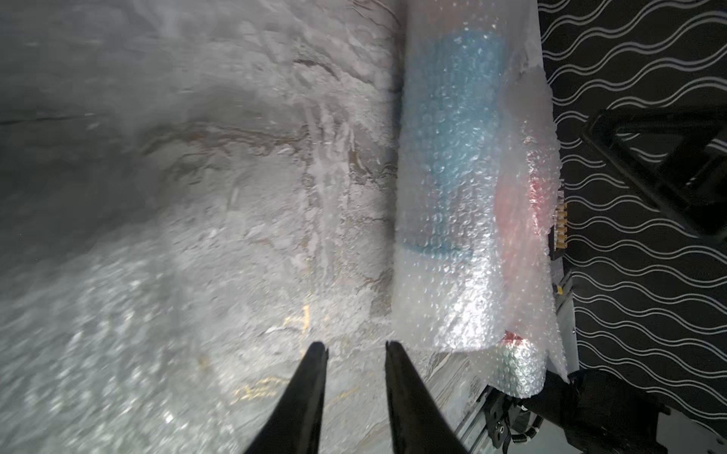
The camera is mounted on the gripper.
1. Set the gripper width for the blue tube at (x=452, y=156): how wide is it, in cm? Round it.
Approx. 8 cm
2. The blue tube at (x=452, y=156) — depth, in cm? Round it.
Approx. 21 cm
